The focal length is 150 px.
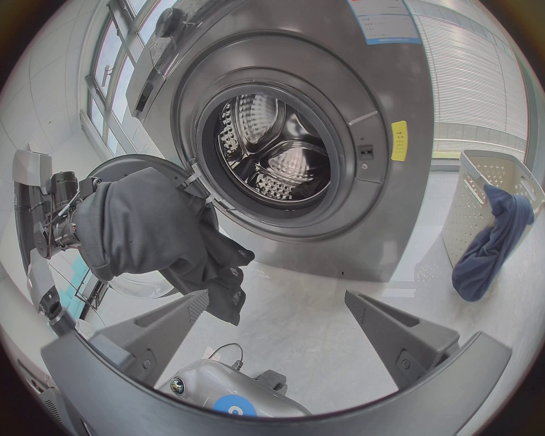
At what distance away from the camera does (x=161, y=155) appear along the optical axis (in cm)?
35.5

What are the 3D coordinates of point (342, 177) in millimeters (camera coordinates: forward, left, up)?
(219, -113, 64)

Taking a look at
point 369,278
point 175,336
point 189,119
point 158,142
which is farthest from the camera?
point 369,278

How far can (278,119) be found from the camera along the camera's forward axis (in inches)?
17.14

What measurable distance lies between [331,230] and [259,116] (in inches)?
18.01

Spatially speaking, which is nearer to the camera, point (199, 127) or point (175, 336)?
point (175, 336)

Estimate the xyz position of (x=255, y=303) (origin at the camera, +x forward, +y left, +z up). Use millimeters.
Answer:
(561, 72, -362)

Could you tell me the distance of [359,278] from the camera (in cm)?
43.1

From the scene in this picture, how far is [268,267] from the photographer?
66.4cm

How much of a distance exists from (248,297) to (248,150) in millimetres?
642

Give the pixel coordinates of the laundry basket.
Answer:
(469, 213)

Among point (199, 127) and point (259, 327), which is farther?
point (259, 327)

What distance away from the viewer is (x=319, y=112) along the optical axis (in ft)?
0.527

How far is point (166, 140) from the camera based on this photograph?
0.300 metres

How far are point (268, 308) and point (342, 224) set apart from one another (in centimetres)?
44.6

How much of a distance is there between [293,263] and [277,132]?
47.8 centimetres

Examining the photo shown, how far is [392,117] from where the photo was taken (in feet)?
0.391

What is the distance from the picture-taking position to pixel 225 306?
0.779ft
